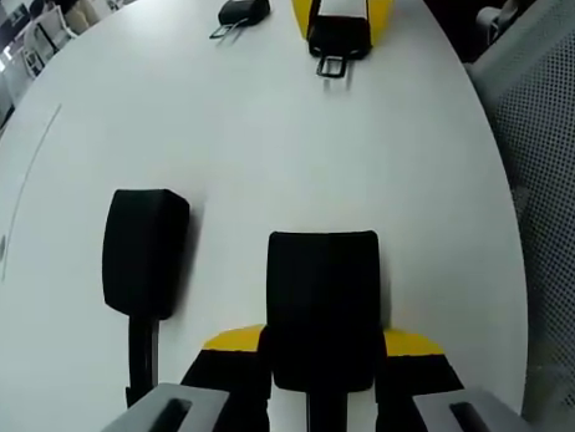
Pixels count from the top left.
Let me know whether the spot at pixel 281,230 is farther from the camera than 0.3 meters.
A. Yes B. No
B
